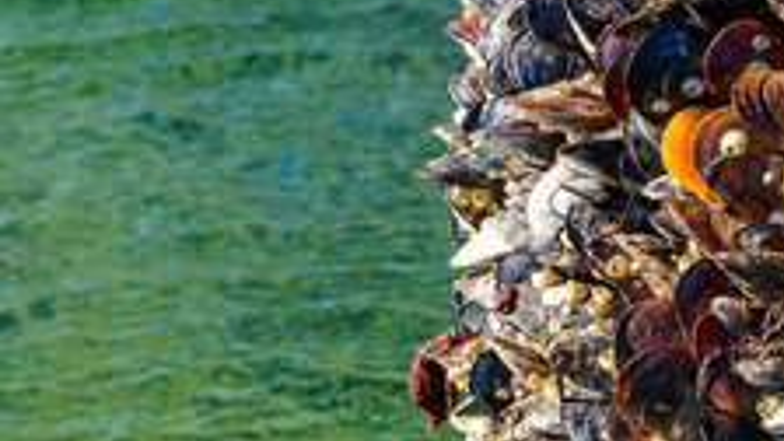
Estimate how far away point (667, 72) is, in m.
1.35
